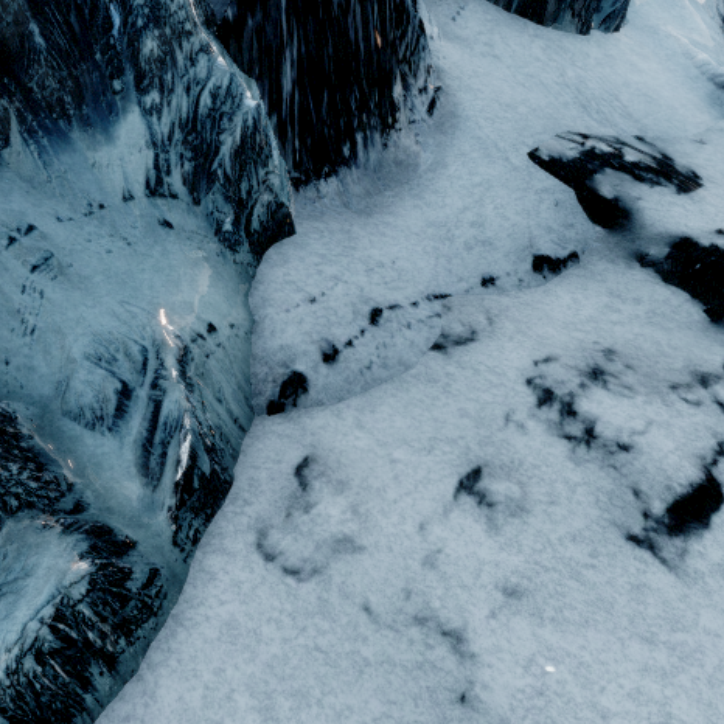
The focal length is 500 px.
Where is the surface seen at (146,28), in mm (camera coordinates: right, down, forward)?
(-1622, -2509, 3497)

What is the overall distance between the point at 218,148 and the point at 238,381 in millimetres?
1897

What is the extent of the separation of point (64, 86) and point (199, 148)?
1.01m

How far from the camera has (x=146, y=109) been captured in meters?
3.65

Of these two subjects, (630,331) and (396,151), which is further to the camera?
(396,151)

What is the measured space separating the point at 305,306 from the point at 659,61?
10.1 m

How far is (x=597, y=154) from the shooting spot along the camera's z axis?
22.3 feet

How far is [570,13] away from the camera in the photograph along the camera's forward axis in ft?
28.4

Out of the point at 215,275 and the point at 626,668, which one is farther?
the point at 215,275

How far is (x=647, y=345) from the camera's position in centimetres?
492

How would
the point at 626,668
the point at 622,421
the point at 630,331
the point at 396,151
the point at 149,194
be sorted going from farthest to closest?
the point at 396,151, the point at 630,331, the point at 622,421, the point at 149,194, the point at 626,668

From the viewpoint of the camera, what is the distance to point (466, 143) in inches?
247

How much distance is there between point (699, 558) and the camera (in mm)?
3601

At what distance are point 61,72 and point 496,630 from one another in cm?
480

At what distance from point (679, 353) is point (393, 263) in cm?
288

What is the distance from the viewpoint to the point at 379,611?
327cm

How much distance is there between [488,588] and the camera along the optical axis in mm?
3384

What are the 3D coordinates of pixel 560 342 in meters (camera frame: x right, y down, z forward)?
(1.92, -0.21, 4.88)

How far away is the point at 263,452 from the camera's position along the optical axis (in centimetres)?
393

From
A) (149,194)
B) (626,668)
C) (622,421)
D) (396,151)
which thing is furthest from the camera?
(396,151)

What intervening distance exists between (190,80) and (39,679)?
395 cm

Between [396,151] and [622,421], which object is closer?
[622,421]

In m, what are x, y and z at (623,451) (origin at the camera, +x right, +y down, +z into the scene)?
(2.06, 0.69, 4.04)
